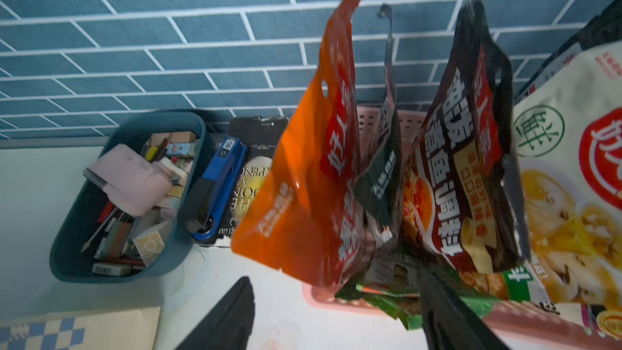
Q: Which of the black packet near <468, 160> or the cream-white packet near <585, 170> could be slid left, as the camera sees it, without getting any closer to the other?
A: the black packet
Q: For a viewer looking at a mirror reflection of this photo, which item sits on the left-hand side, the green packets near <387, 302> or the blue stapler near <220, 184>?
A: the green packets
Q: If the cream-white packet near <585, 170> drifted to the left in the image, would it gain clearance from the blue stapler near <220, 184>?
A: no
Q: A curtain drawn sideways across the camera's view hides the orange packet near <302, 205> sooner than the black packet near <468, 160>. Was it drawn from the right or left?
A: left
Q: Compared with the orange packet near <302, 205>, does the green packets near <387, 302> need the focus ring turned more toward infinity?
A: yes
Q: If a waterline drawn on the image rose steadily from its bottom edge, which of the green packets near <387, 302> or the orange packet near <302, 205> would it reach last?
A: the orange packet
